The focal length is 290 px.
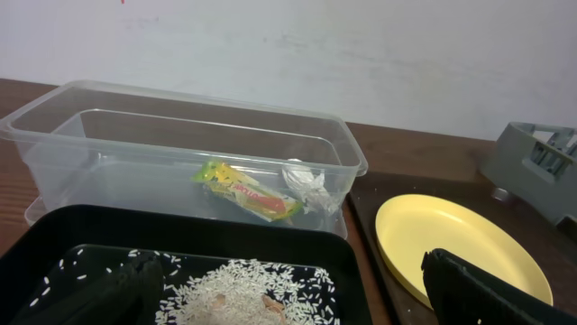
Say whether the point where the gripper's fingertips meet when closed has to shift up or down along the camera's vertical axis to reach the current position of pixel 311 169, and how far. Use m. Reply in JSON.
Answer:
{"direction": "up", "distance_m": 0.028}

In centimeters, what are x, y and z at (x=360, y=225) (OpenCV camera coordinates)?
(8.4, 7.5, 35.5)

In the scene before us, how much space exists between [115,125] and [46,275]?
0.591 ft

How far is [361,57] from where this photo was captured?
57.0 centimetres

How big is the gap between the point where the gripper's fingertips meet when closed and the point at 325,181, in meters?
0.185

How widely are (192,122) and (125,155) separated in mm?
129

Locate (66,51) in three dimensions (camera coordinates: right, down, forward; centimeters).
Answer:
(-39.3, -19.5, 50.7)

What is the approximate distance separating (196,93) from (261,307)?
44.5cm

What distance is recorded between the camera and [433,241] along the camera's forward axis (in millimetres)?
355

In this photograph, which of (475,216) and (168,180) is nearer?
(168,180)

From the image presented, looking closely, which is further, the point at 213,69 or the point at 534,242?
the point at 213,69

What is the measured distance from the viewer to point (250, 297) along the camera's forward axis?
250mm

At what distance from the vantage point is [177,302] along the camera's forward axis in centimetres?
23.7

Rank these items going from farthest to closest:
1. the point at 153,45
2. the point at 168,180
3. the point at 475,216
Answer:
the point at 153,45 → the point at 475,216 → the point at 168,180

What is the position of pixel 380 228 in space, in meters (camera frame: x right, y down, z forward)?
(0.106, 0.078, 0.346)

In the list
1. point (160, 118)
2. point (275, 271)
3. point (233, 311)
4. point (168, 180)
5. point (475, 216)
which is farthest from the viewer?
point (475, 216)

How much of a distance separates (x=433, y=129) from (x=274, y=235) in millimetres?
548

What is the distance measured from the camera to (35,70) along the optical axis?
519 mm

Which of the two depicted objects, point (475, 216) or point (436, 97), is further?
point (436, 97)

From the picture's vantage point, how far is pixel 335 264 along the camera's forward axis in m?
0.285

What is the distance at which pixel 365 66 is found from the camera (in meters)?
0.580

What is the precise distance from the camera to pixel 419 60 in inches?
23.07

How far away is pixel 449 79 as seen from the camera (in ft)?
2.020

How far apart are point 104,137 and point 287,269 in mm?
270

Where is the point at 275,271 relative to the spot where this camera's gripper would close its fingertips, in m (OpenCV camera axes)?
(-0.014, 0.070, 0.186)

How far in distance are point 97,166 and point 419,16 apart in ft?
1.878

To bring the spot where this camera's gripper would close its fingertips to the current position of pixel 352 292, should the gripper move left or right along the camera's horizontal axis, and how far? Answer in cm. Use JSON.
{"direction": "right", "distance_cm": 5.4}
